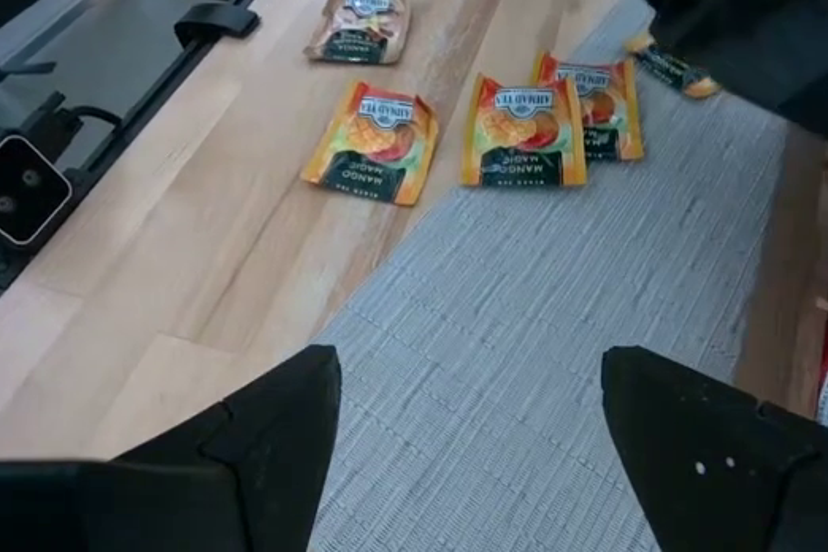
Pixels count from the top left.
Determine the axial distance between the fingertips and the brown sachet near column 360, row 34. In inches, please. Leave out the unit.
11.3
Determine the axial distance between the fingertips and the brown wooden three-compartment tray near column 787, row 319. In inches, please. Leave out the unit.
4.1
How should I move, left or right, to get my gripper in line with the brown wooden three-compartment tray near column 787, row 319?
right
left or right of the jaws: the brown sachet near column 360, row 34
left
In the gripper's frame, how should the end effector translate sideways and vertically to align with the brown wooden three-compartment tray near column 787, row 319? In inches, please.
right: 5.8; down: 1.7
